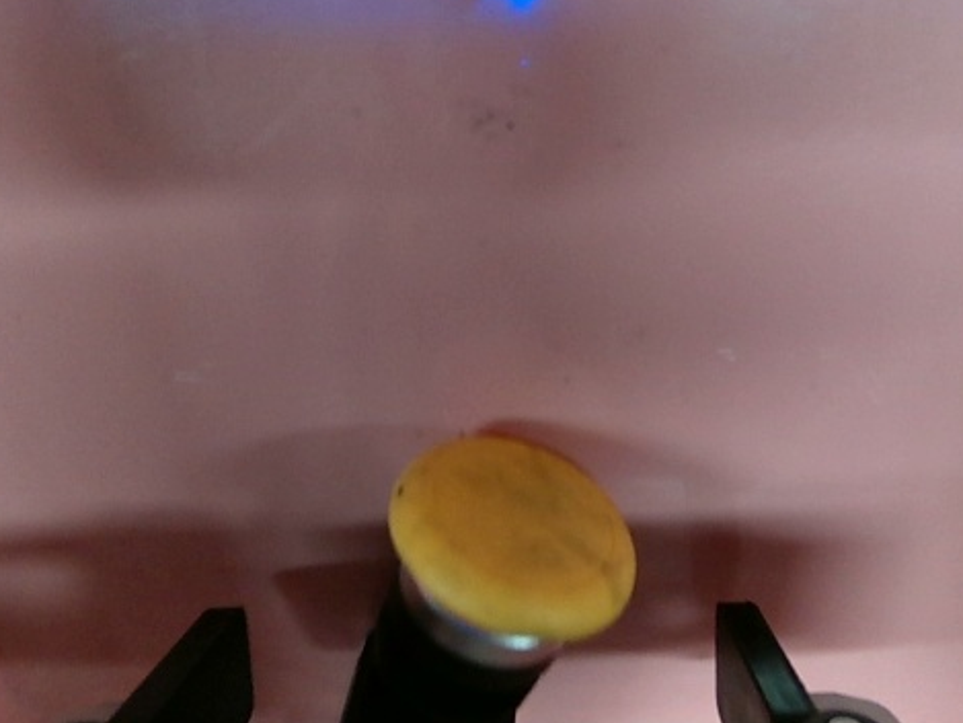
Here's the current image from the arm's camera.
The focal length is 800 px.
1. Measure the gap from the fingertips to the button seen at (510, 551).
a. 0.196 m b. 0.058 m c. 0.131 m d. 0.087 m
b.
